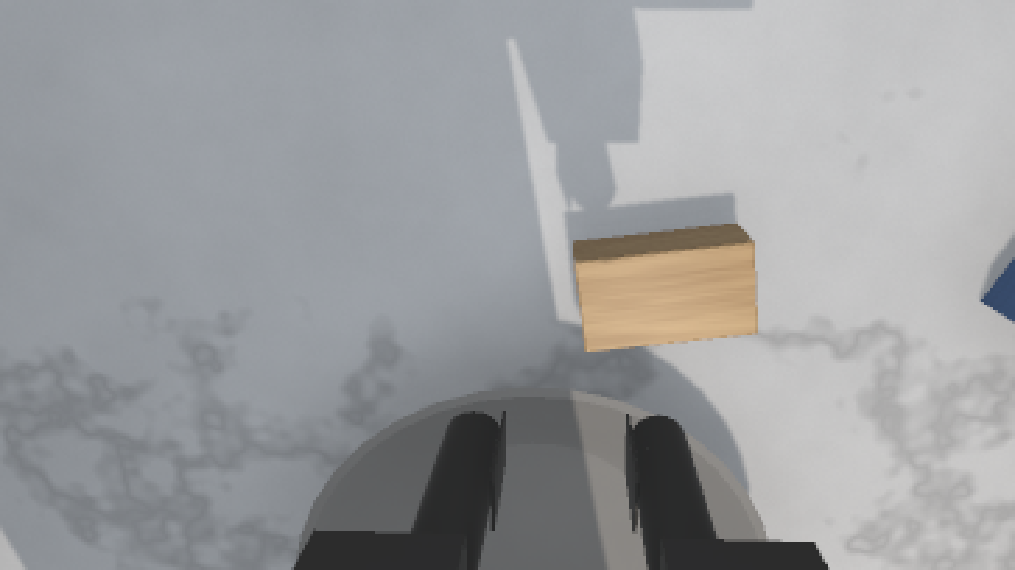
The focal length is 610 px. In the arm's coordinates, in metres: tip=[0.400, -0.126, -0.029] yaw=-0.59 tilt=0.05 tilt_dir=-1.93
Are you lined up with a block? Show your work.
Block: at (666, 286)
Going straight down, the gripper lands at: (565, 298)
Error right in the image ≈ 0.028 m
Error up in the image ≈ 0.013 m
Image right, in the arm's axes = (cos(yaw), sin(yaw)) = (cos(-0.59), sin(-0.59)) = (0.831, -0.556)
Image up, in the arm's axes = (-sin(yaw), cos(yaw)) = (0.556, 0.831)
Move = error right × image right + error up × image up = 0.028 × (0.831, -0.556) + 0.013 × (0.556, 0.831) = (0.030, -0.005) m
New position = tip + move = (0.400, -0.126) + (0.030, -0.005) = (0.430, -0.131) m
Distance to move = √(0.030² + (-0.005)²) = 0.030 m
Lined up (within 0.02 m)? 0.030 ≥ 0.02, so no
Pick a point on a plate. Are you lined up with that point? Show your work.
Plate: at (541, 560)
Going straight down, the gripper lands at: (565, 298)
Error right in the image ≈ -0.007 m
Error up in the image ≈ -0.100 m
Image right, in the arm's axes = (cos(yaw), sin(yaw)) = (cos(-0.59), sin(-0.59)) = (0.831, -0.556)
Image up, in the arm's axes = (-sin(yaw), cos(yaw)) = (0.556, 0.831)
Move = error right × image right + error up × image up = -0.007 × (0.831, -0.556) + (-0.100) × (0.556, 0.831) = (-0.061, -0.079) m
New position = tip + move = (0.400, -0.126) + (-0.061, -0.079) = (0.339, -0.205) m
Distance to move = √((-0.061)² + (-0.079)²) = 0.100 m
Lined up (within 0.02 m)? 0.100 ≥ 0.02, so no
